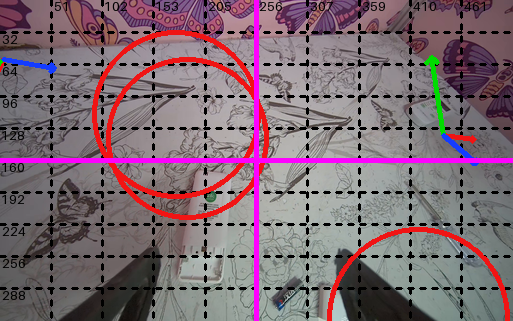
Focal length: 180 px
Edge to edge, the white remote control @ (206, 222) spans 52mm.
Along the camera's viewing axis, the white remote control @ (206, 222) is 230mm out.
